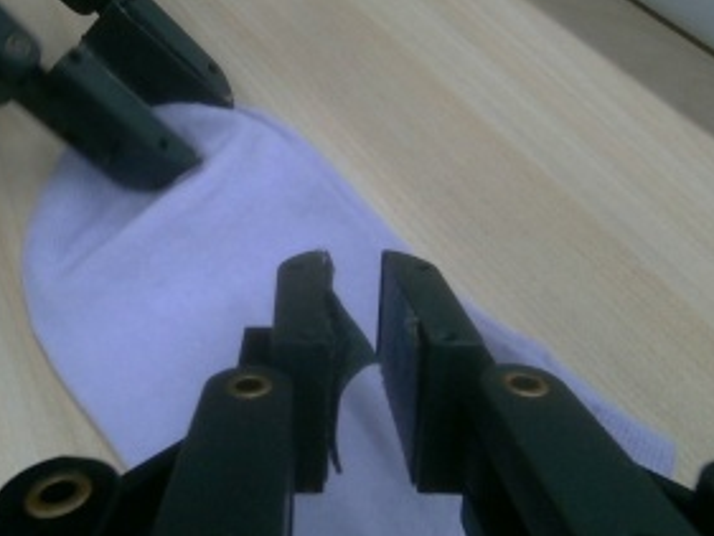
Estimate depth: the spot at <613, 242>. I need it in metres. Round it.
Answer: 0.16 metres
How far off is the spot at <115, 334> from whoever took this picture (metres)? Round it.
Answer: 0.13 metres
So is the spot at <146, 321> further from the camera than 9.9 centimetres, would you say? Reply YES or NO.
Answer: YES
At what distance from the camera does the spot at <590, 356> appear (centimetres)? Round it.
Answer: 14 centimetres
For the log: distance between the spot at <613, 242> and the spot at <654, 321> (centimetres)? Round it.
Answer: 2 centimetres
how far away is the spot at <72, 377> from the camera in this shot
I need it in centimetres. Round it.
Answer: 13 centimetres
